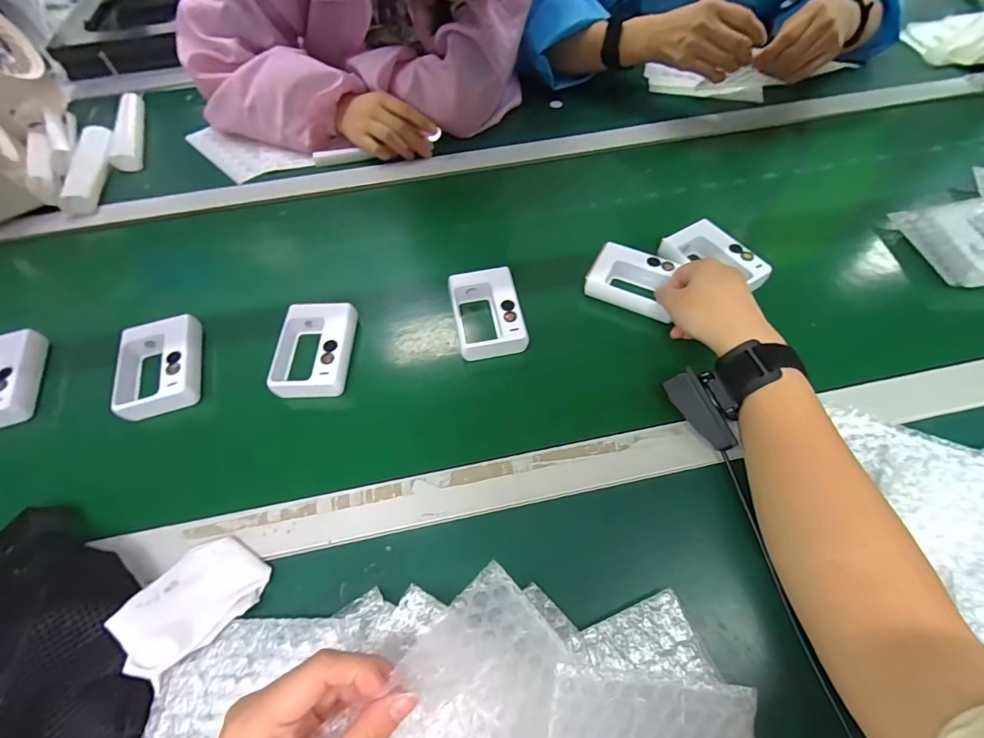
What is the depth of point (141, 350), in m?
0.408
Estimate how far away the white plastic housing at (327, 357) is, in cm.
42.8
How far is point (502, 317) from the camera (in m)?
0.430
